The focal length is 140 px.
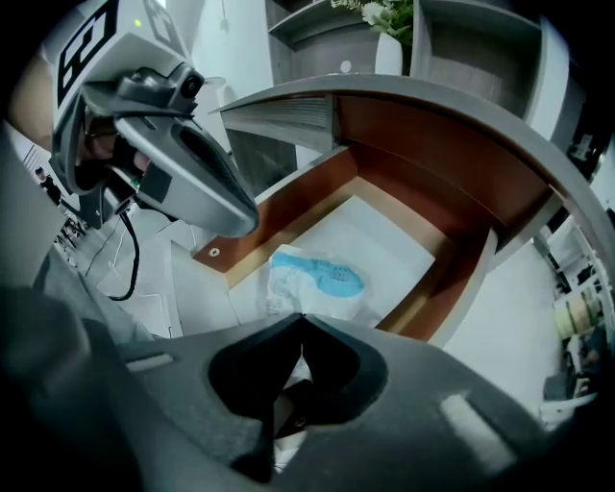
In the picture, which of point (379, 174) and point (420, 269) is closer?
point (420, 269)

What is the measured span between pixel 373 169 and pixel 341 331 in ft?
0.624

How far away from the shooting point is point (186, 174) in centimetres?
5.6

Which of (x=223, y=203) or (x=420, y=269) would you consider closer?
(x=223, y=203)

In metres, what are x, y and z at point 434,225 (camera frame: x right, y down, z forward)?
(0.155, -0.024, 0.140)

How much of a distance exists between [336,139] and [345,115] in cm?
3.1

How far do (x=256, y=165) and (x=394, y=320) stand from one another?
0.831 metres

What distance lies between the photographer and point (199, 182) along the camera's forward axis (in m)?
0.061

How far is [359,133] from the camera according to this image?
12.9 cm

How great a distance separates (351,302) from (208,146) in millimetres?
174

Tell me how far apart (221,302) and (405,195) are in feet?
0.801

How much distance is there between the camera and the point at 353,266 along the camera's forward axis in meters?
0.134

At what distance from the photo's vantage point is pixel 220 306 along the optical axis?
5.01 inches

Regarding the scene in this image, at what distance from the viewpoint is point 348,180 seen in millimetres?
197

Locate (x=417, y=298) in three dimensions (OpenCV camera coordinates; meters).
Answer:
(0.108, 0.051, 0.116)

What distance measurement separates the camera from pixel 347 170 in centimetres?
18.3

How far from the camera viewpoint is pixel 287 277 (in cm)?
13.4

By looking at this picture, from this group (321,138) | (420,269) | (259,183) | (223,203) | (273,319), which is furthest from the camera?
(259,183)

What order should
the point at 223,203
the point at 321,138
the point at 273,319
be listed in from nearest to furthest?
the point at 223,203 < the point at 273,319 < the point at 321,138

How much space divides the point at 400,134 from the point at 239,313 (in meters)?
0.238

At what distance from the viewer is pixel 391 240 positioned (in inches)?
5.41

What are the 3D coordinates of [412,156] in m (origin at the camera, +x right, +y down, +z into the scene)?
(0.097, -0.081, 0.102)

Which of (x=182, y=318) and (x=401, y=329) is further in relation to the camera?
(x=401, y=329)
